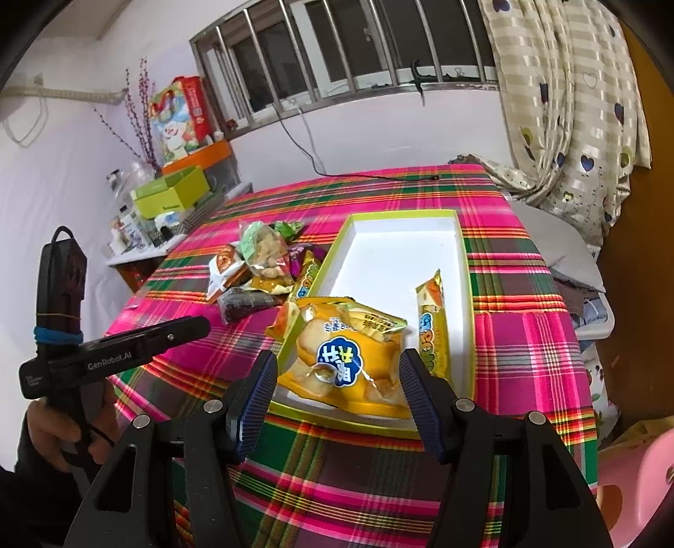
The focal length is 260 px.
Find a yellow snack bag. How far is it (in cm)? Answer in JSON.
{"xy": [350, 354], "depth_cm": 16.8}
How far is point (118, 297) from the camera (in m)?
1.005
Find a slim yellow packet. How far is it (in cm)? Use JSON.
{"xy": [432, 329], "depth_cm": 19.3}
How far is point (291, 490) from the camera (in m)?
0.146
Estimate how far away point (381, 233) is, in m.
0.362
